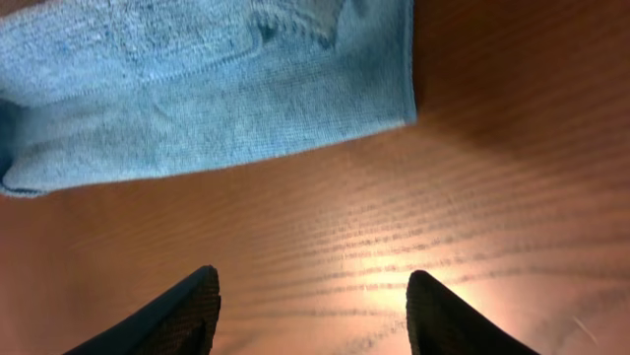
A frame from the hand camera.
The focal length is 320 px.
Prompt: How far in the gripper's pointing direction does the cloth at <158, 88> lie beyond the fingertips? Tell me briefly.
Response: 11.3cm forward.

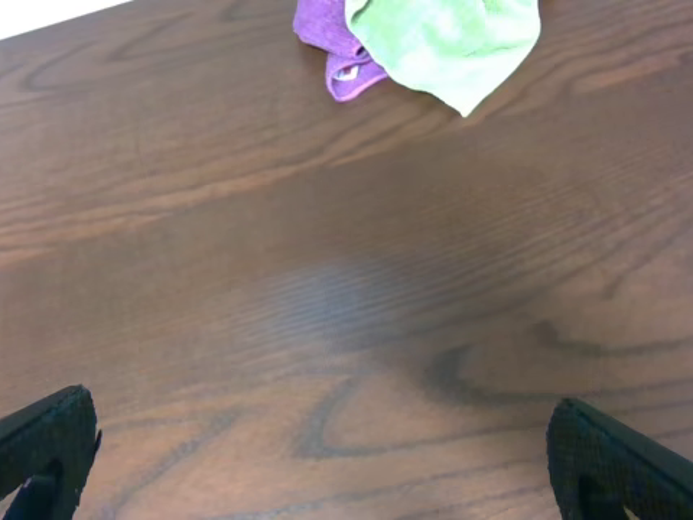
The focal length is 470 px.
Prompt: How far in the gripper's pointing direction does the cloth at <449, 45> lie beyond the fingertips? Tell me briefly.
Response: 39.0cm forward.

